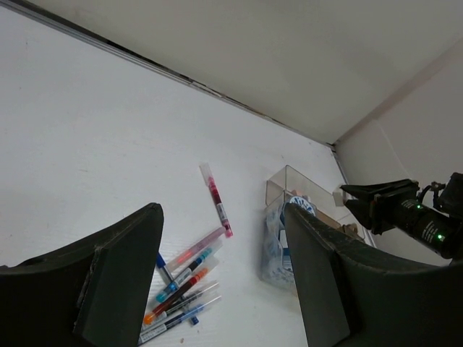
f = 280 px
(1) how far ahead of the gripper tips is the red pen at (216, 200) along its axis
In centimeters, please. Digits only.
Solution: 19.4
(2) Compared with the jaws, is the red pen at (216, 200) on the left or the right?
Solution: left
